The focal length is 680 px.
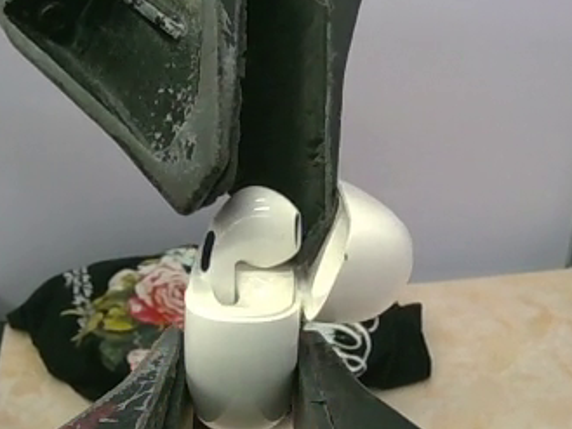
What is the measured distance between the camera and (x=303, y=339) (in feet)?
0.439

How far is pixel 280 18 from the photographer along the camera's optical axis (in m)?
0.155

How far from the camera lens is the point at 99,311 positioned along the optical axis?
1.980 feet

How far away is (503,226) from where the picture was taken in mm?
860

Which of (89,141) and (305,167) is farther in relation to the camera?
(89,141)

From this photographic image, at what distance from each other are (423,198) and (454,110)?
109 mm

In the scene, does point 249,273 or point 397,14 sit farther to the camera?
point 397,14

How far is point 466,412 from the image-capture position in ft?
1.881

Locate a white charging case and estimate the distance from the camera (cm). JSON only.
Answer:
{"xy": [239, 372], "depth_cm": 11.8}

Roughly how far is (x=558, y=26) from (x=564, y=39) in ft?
0.053

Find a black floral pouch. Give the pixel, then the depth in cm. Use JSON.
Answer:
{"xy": [110, 308], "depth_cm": 60.8}

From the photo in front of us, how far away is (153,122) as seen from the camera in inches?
5.08

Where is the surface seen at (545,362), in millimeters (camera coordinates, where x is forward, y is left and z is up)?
(646, -246, -141)

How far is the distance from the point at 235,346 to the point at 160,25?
0.212ft

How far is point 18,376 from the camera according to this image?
596 millimetres

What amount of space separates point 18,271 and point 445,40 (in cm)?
52.5

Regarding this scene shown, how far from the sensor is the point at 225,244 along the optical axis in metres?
0.121

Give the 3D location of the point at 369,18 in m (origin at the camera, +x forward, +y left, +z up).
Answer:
(0.714, -0.085, 0.202)

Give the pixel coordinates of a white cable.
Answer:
(350, 336)

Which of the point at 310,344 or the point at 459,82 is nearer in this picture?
the point at 310,344

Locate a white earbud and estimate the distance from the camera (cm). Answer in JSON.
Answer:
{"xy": [254, 235], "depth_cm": 12.2}
